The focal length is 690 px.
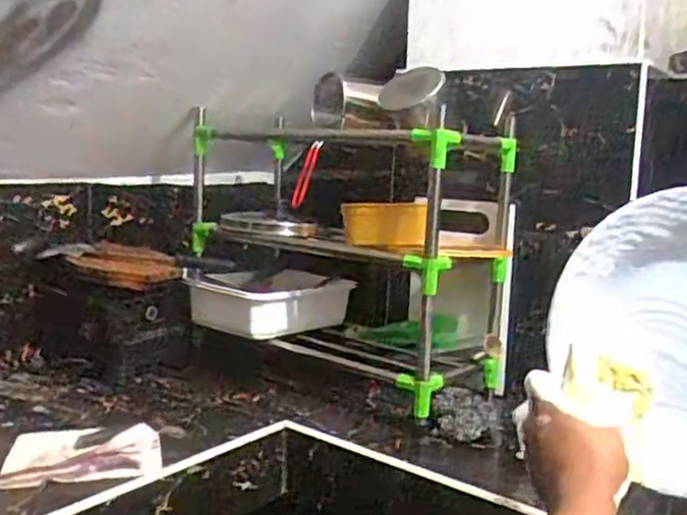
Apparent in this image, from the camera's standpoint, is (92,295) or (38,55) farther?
(92,295)

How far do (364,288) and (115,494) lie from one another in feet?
2.26

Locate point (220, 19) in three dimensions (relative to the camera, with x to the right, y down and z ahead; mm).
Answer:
(-227, -440, 1291)

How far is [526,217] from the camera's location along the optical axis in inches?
47.62

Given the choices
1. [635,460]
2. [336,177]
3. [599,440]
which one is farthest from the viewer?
[336,177]

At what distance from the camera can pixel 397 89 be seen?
1.14 metres

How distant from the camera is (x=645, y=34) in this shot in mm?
1169

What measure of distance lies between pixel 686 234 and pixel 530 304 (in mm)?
649

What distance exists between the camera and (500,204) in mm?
1266

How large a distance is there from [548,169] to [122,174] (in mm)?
866

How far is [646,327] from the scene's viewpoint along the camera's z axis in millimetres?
588

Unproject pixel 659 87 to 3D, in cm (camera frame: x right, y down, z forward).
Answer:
(53.8, -29.0, 116.5)

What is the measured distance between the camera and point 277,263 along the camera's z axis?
142.6 centimetres

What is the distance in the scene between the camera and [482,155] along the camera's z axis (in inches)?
47.26

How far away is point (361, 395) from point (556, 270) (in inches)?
16.99

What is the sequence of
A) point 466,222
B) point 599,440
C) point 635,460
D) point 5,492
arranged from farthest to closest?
1. point 466,222
2. point 5,492
3. point 635,460
4. point 599,440

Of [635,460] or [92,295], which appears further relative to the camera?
[92,295]

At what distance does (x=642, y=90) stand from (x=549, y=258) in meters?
0.32

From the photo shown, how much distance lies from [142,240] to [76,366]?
1.135ft

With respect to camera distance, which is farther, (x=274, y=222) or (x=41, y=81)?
(x=274, y=222)

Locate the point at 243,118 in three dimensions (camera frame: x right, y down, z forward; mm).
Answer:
(-237, -331, 1661)

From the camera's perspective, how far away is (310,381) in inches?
56.08

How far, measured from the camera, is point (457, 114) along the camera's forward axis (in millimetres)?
1321
